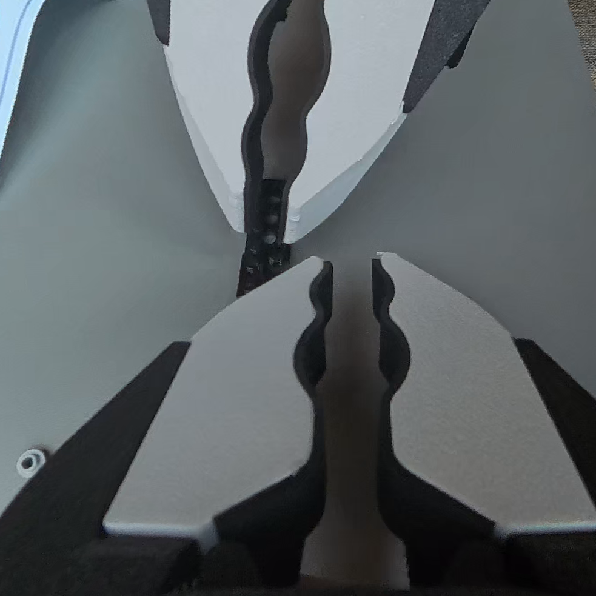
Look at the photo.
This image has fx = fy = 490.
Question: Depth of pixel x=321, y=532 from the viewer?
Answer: I'd estimate 5.7 inches.

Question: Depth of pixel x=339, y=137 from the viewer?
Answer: I'd estimate 5.3 inches.

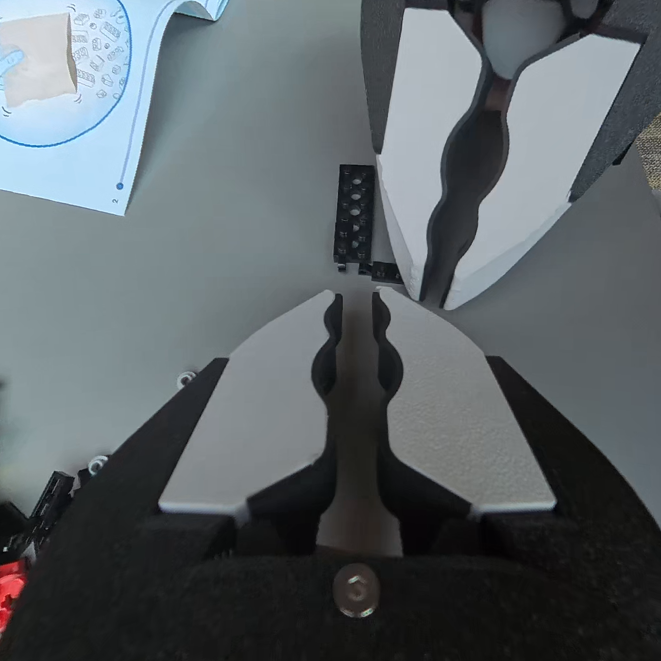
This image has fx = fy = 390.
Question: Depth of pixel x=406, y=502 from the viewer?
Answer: I'd estimate 2.8 inches.

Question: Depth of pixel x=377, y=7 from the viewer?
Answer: I'd estimate 4.5 inches.

